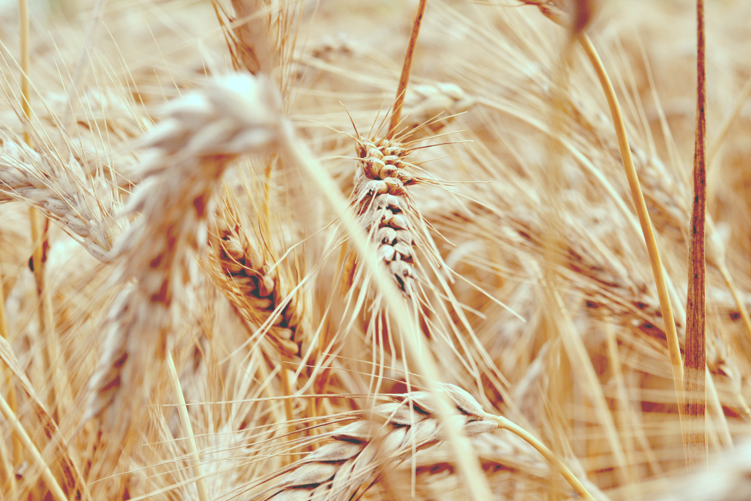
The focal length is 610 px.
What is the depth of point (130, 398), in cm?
10.8
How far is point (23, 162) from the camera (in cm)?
16.4
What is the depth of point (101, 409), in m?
0.110
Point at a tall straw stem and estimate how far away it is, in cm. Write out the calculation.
Pixel: (642, 217)
Endpoints: (584, 32), (681, 402)
Span in the image = sqrt((681 - 584)**2 + (402 - 32)**2) = 383 px
True span ~ 10.0 cm
Depth = focal length * true span / span in the image = 610 * 10.0 / 383 = 15.9 cm
